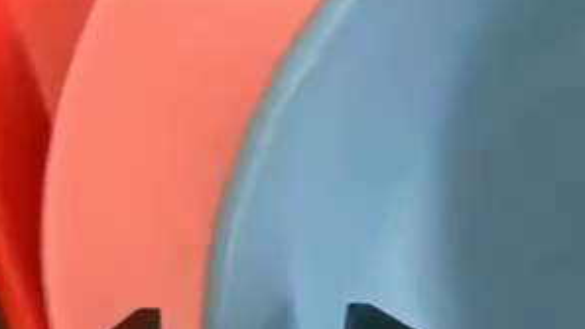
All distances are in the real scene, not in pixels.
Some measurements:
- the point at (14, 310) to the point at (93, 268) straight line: 0.03m
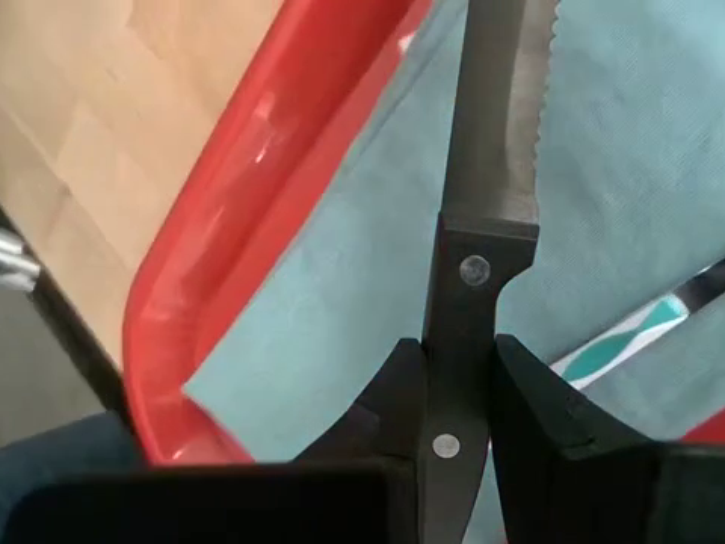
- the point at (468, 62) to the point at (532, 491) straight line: 0.08m
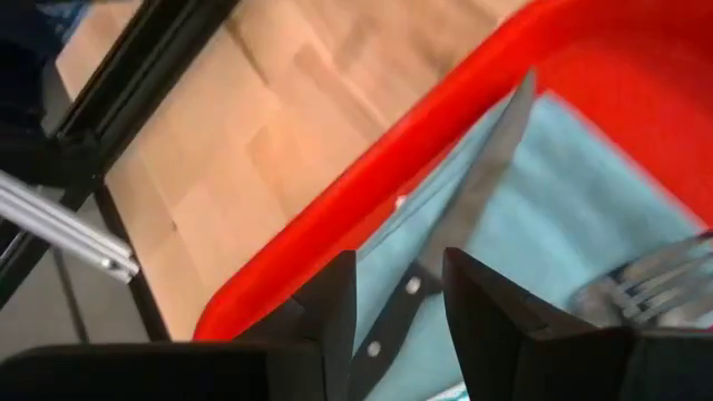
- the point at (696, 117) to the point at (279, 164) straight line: 0.22m
